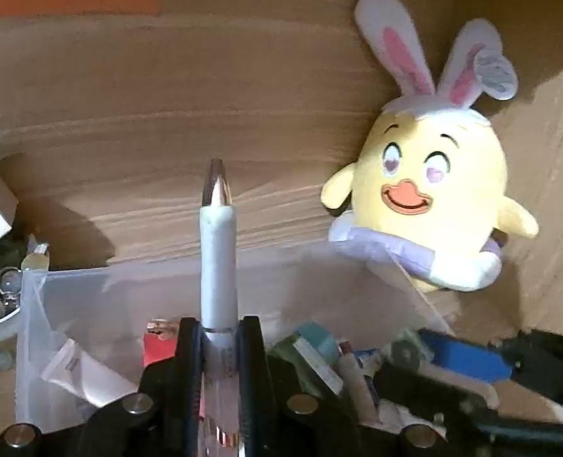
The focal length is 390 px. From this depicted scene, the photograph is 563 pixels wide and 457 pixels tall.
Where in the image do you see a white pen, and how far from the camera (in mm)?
[217, 266], 108 mm

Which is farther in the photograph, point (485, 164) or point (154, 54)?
point (485, 164)

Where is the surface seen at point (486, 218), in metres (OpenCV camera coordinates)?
(0.180, -0.009, 0.303)

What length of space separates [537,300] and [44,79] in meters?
0.478

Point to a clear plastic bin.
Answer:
[109,291]

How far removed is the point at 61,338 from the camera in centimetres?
22.2

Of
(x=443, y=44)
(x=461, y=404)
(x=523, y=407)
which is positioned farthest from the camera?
(x=443, y=44)

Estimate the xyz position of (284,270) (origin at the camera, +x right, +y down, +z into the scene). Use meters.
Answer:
(0.002, 0.029, 0.272)

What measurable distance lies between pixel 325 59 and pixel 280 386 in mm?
302

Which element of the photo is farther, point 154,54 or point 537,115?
point 537,115

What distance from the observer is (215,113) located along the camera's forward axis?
300 mm

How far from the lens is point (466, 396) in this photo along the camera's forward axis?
137mm

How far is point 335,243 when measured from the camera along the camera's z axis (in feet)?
0.936

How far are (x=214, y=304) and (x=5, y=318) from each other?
0.551 ft

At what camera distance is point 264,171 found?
362mm

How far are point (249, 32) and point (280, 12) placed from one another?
31 mm

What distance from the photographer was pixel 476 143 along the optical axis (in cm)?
29.5

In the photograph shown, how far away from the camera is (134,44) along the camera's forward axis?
232 mm

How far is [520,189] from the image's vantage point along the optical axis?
1.114 ft
